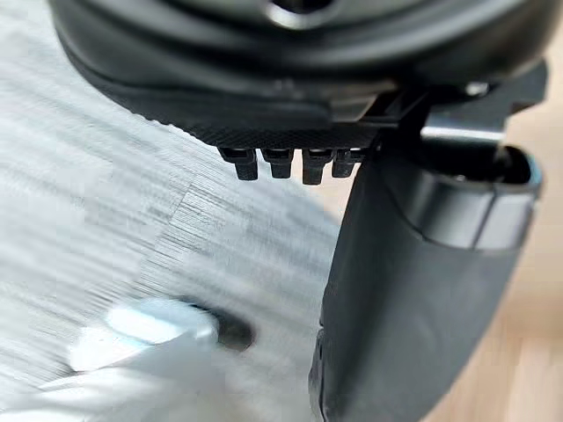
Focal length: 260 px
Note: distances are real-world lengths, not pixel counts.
How long would a straight line from point <313, 275> to point <151, 163> be?
0.432 meters or so.

Determine whether point <290, 331> is positioned at a distance of less than 1 meter from the camera. Yes or no?
Yes.

From where this photo was taken, how far away is point <78, 236>?
The depth is 0.498 meters.

Camera-to-point <42, 178> range?
Maybe 0.497 meters.

Estimate the true distance between point <290, 331> and point <42, 178>.
Around 0.577 meters.

